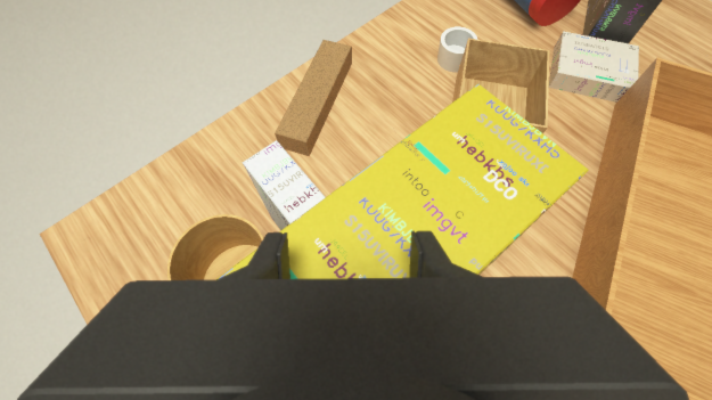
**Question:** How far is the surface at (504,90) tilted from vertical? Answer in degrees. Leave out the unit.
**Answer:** 89

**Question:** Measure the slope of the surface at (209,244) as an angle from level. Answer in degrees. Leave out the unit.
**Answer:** 89

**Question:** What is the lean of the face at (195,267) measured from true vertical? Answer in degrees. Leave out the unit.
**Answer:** 1

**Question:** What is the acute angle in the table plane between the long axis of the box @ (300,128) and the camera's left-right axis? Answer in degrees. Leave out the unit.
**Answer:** 71

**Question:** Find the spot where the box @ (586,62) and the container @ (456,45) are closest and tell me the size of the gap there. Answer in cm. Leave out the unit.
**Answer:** 8.2

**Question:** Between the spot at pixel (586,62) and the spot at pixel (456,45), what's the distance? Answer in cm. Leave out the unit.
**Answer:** 12.9

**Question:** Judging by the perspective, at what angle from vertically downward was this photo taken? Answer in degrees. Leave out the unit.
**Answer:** 25

